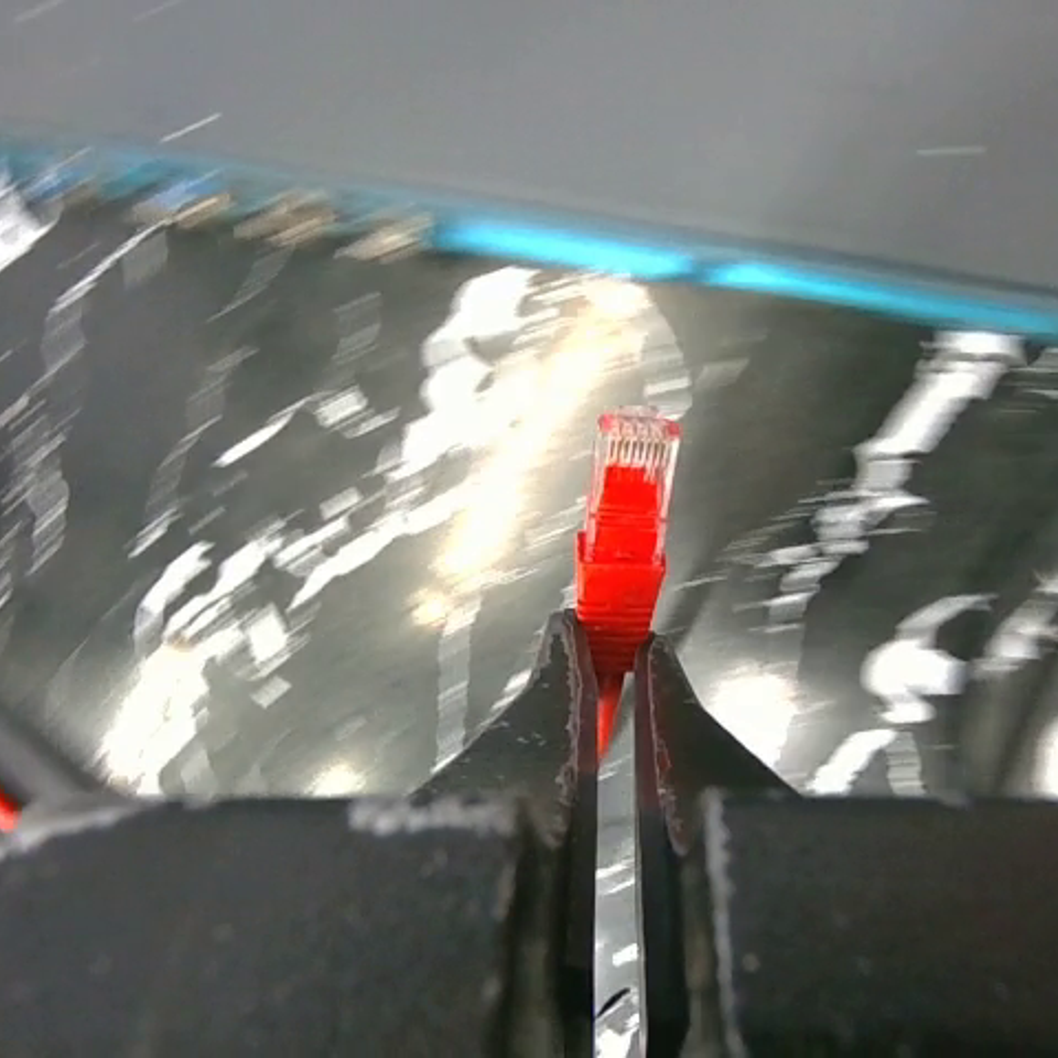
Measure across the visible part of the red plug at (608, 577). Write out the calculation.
Actual span ≈ 1.2 cm
Endpoints: (578, 574), (659, 583)
Span in the image = sqrt((659 - 578)^2 + (583 - 574)^2) = 81 px
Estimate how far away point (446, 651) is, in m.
0.228
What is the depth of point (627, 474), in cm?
11.9
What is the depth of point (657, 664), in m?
0.122
